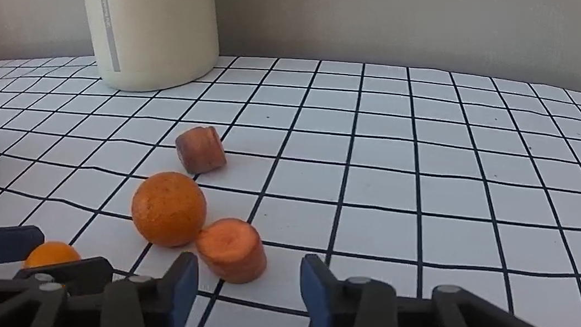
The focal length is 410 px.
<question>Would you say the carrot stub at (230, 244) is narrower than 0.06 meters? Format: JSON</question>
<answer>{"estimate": true}</answer>
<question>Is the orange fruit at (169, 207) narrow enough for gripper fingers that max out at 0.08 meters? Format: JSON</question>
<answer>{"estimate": true}</answer>
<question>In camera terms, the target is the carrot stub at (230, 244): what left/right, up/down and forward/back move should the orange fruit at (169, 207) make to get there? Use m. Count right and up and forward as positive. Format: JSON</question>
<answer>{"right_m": 0.031, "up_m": -0.015, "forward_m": -0.018}</answer>
